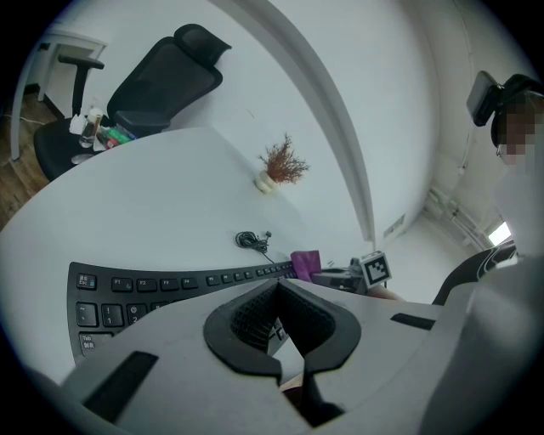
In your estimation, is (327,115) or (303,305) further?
(327,115)

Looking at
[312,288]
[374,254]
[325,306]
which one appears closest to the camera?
[325,306]

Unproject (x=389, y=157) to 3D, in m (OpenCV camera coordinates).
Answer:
(1.081, -0.569, 0.911)

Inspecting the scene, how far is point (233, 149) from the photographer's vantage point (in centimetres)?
72.2

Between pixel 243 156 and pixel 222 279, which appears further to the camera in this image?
pixel 243 156

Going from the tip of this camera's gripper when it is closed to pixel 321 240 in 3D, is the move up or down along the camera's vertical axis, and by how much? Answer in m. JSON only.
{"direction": "down", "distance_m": 0.264}

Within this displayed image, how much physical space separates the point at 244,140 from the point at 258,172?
0.778 ft

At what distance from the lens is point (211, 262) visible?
0.160 meters

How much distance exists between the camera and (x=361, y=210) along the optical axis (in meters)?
1.509

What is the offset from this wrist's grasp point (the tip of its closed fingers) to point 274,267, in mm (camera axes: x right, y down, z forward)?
(-9, 48, 141)

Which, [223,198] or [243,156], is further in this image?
[243,156]

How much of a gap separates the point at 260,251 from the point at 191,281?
17.7 cm

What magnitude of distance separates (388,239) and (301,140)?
9.305 ft

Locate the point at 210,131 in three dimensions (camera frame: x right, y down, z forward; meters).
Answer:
(-0.354, -0.470, 0.578)

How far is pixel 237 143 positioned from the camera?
0.749 m

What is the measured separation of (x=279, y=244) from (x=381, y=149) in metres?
1.203

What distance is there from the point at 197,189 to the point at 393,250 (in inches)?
141.22

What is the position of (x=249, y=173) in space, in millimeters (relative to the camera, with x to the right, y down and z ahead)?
(-137, -233, 653)

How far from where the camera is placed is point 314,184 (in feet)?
3.578

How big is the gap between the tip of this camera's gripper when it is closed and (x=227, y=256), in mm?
119

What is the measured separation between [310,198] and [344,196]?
0.428m

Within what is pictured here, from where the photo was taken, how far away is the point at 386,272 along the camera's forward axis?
0.726 feet

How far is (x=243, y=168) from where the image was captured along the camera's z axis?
624mm

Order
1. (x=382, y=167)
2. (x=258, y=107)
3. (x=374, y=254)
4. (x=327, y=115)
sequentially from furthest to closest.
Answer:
(x=382, y=167)
(x=327, y=115)
(x=258, y=107)
(x=374, y=254)

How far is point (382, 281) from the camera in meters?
0.220

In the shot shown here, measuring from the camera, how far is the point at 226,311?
5.6 centimetres

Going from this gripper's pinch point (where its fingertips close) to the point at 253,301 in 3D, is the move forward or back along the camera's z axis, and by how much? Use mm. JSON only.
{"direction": "back", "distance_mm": 38}
